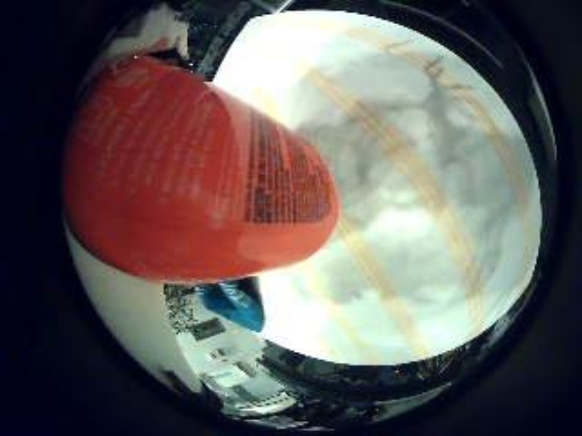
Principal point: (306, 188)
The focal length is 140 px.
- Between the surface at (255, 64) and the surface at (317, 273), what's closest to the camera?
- Closer: the surface at (317, 273)
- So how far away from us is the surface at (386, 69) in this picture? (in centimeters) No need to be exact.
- Depth: 8 centimetres.
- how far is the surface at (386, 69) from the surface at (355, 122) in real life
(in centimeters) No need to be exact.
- roughly 5 centimetres
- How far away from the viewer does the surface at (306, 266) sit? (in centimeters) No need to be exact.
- It's about 13 centimetres away.
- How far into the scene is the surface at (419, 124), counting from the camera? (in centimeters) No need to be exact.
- Maybe 7 centimetres.
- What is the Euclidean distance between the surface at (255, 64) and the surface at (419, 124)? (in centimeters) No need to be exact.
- Approximately 31 centimetres.
